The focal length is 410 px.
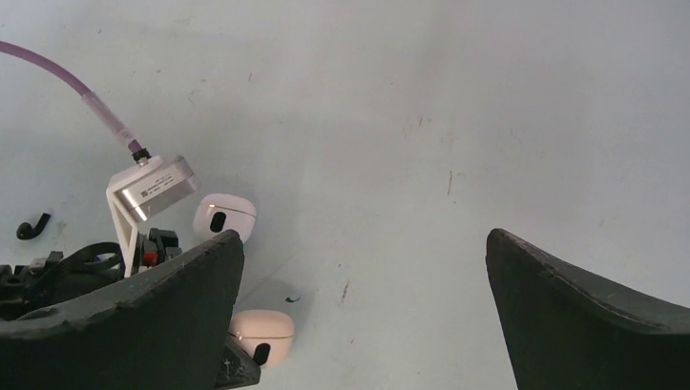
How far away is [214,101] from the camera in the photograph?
1.448ft

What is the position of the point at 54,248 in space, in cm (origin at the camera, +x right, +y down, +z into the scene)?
(-27.4, 5.0, 39.9)

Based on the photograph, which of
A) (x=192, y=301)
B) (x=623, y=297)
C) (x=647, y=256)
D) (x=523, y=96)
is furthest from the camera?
(x=523, y=96)

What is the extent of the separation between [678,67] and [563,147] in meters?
0.163

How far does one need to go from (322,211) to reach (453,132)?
15.2 cm

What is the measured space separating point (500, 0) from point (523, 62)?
0.289ft

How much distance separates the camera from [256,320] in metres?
0.310

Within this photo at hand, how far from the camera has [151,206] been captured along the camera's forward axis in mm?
251

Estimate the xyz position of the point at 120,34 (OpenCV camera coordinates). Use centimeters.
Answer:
(-26.1, -18.7, 48.5)

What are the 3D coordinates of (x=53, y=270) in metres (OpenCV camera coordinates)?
(-0.172, 0.044, 0.250)

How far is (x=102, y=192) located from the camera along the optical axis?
16.38 inches

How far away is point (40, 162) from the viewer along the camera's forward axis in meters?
0.434

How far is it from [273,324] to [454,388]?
0.154 metres

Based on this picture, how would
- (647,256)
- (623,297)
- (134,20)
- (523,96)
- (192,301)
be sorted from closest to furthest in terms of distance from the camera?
(623,297) → (192,301) → (647,256) → (523,96) → (134,20)

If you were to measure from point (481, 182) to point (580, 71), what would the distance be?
17.1 cm

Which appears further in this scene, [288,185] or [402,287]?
[288,185]

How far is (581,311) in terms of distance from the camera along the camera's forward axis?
81 mm

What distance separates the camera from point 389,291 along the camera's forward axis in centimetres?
35.8

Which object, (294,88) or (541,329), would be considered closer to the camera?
(541,329)

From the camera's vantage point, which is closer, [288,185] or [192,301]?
[192,301]

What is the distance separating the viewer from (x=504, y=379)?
1.070 ft

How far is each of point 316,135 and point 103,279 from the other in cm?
22.8

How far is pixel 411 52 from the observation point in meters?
0.442
